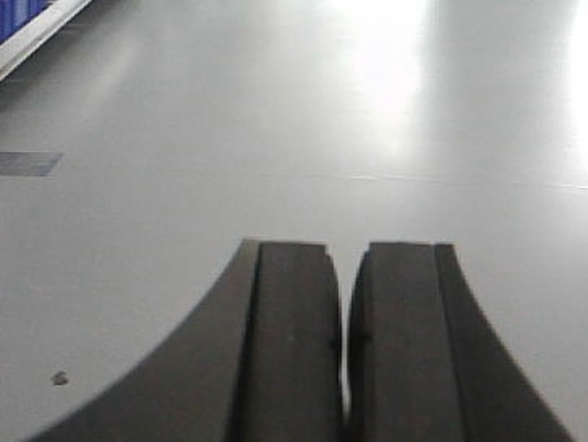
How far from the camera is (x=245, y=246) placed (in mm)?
118

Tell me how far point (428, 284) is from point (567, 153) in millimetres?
2146

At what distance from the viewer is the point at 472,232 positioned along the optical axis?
1.816 metres

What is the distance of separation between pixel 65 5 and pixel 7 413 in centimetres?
169.5

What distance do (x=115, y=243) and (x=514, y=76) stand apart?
145.3 centimetres

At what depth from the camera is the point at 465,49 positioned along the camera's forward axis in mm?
2813

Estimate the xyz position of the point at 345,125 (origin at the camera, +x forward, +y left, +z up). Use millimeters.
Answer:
(2293, -151, 275)

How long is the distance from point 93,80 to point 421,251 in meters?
2.639

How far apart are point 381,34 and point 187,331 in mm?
2976

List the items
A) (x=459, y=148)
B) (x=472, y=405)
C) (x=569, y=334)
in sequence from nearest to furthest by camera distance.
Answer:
(x=472, y=405) < (x=569, y=334) < (x=459, y=148)

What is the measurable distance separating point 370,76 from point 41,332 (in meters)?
1.434

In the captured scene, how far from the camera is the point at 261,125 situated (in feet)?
7.555

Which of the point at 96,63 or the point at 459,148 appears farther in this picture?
the point at 96,63

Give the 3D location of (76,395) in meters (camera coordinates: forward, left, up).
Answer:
(1.426, 0.365, -0.291)

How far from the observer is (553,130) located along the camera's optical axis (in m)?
2.239

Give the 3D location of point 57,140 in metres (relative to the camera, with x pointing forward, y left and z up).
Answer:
(2.245, 0.655, 0.227)

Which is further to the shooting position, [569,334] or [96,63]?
[96,63]

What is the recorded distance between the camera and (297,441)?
0.283ft

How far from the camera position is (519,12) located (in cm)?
316.5

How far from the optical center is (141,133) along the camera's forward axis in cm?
227.5

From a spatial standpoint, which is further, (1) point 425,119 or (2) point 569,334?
(1) point 425,119

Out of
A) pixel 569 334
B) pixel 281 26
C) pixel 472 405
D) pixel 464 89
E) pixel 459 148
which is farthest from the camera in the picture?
pixel 281 26

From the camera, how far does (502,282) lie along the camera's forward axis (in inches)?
65.17
